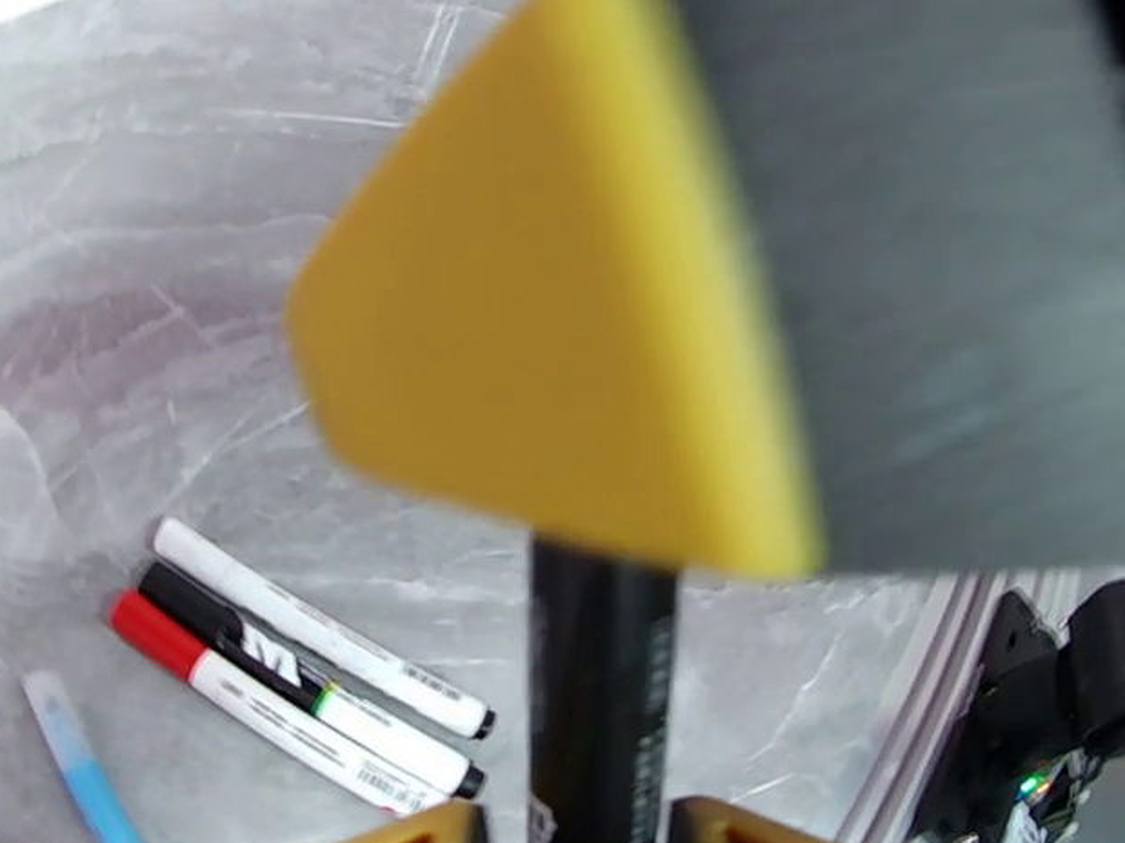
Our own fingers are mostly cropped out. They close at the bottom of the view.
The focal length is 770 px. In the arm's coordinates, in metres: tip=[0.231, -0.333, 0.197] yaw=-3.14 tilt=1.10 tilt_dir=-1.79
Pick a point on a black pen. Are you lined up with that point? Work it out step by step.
Black pen: pixel (602, 702)
Going straight down, the gripper lands at: (602, 826)
Error right in the picture ≈ -0.012 m
Error up in the picture ≈ 0.010 m
Picture right, in the arm's axes = (cos(yaw), sin(yaw)) = (cos(-3.14), sin(-3.14)) = (-1.000, -0.002)
Picture up, in the arm's axes = (-sin(yaw), cos(yaw)) = (0.002, -1.000)
Move = error right * picture right + error up * picture up = -0.012 * (-1.000, -0.002) + 0.010 * (0.002, -1.000) = (0.012, -0.010) m
New position = tip + move = (0.231, -0.333) + (0.012, -0.010) = (0.243, -0.343) m
Distance to move = sqrt(0.012^2 + (-0.010)^2) = 0.016 m
Lined up (within 0.02 m)? 0.016 < 0.02, so yes
